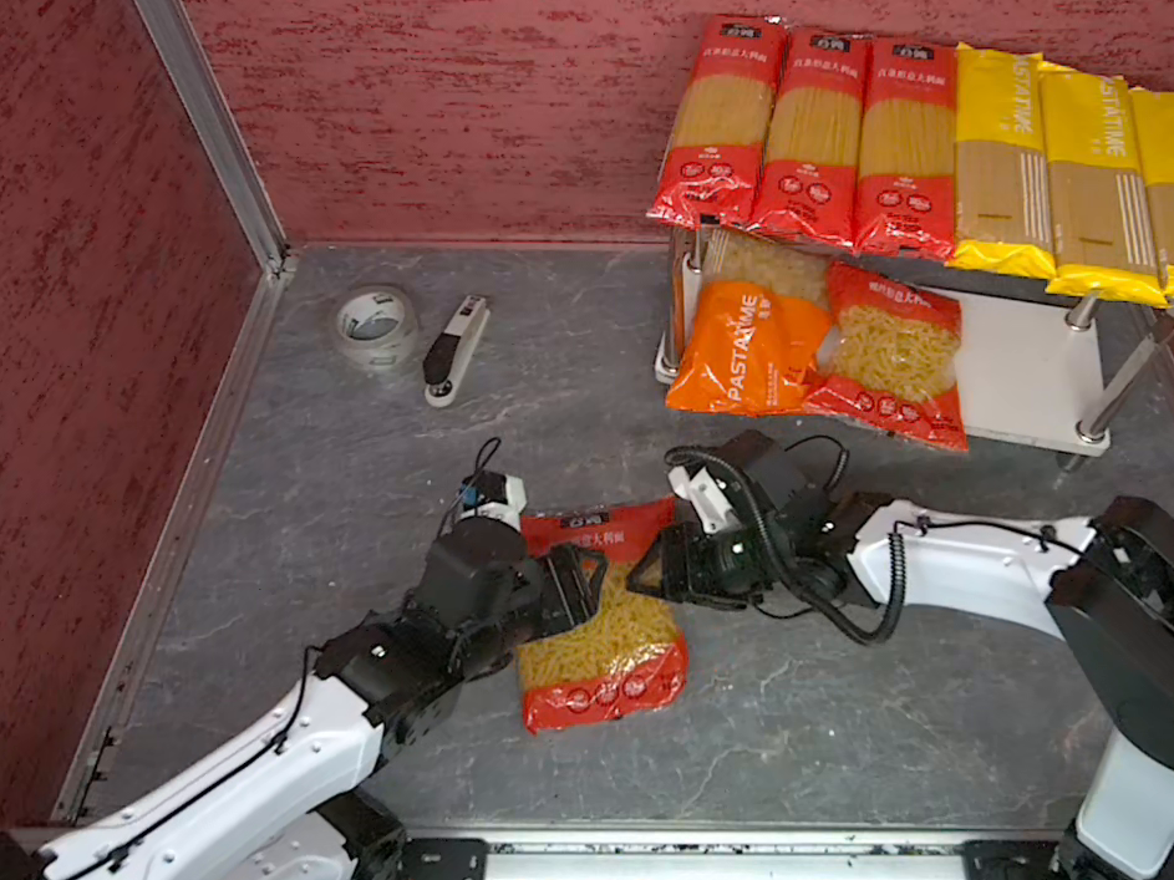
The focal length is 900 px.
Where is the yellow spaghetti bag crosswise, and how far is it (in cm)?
(1005, 178), 78.0 cm
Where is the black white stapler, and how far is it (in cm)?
(448, 354), 106.5 cm
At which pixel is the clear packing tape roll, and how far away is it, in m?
(376, 324), 1.142 m
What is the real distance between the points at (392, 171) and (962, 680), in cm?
89.2
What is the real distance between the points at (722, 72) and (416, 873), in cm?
75.9
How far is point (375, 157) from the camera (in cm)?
115.2
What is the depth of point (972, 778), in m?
0.818
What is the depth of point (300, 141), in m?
1.132
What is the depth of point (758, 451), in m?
0.723
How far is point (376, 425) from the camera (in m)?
1.058
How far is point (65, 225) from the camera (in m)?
0.846
